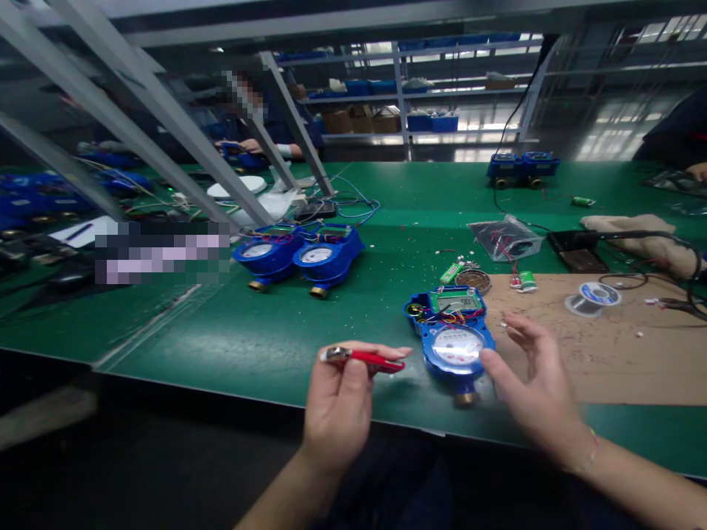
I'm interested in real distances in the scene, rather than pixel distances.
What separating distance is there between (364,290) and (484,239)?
12.79 inches

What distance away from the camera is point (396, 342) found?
365 millimetres

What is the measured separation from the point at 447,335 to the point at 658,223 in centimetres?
58.5

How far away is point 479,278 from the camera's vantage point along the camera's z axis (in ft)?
1.282

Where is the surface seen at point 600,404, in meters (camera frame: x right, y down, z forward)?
(0.302, 0.234, 0.208)

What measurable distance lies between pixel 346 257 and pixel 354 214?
1.117 feet

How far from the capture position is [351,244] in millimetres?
479

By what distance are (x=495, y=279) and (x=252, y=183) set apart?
1.089m

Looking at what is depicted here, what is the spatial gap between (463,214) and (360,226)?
305 mm

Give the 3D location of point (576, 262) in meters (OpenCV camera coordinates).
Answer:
(0.445, -0.009, 0.363)

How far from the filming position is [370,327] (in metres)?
0.404

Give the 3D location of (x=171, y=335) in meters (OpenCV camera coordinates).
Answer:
(-0.328, 0.178, 0.538)

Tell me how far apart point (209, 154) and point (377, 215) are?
15.49 inches

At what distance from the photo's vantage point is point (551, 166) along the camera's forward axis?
0.602m

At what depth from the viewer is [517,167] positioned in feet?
2.121

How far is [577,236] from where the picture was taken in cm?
37.5

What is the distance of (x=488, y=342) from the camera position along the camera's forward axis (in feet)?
0.772

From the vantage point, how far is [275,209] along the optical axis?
2.814 feet
